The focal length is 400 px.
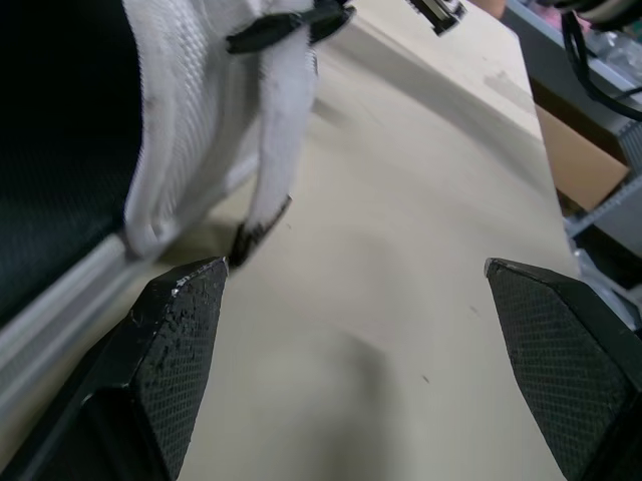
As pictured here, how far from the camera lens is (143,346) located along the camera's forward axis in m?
0.060

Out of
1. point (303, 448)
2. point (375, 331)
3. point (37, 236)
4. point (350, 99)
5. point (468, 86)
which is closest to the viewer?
point (37, 236)

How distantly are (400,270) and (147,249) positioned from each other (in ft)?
0.306

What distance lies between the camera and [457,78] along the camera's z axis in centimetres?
31.7

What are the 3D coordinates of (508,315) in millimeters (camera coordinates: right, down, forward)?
(44, 18, 92)

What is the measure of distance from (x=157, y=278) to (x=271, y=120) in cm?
4.3

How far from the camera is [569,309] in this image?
0.224ft

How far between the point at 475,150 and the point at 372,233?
5.24 inches

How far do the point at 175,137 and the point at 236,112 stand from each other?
0.078ft

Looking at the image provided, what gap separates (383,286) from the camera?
138 mm

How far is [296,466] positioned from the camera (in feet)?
0.289

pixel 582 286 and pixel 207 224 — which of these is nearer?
pixel 582 286

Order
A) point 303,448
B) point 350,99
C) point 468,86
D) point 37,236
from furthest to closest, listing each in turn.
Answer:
point 468,86, point 350,99, point 303,448, point 37,236

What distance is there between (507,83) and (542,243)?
23.0 centimetres

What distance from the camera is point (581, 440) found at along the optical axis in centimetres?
6.5

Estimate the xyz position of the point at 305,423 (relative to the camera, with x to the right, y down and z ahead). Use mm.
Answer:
(-4, 45, 96)

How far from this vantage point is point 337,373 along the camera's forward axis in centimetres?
10.9

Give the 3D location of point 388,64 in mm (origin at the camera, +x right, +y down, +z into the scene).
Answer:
(47, -121, 268)

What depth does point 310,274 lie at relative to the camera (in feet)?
0.418

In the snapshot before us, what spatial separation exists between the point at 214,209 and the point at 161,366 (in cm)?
6.8

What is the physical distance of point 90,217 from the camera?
0.067 meters
